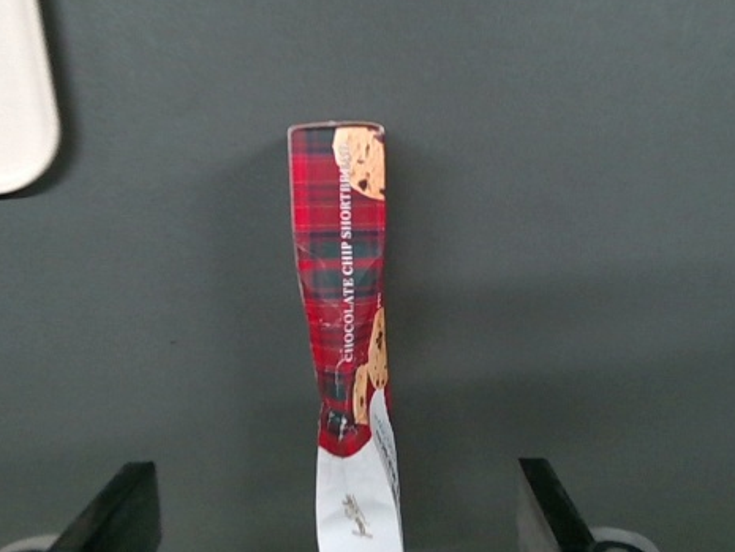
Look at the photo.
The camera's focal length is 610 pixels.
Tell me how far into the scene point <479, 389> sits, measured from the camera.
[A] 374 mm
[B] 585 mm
[A] 374 mm
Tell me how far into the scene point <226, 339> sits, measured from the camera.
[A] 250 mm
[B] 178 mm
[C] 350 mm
[C] 350 mm
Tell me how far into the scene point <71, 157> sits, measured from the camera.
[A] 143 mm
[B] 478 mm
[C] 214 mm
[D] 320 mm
[D] 320 mm
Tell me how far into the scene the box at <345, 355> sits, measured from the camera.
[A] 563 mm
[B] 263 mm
[B] 263 mm
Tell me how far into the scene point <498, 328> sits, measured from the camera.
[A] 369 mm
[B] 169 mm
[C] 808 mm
[A] 369 mm
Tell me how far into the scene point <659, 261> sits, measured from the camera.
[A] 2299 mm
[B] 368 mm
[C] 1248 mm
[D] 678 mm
[B] 368 mm
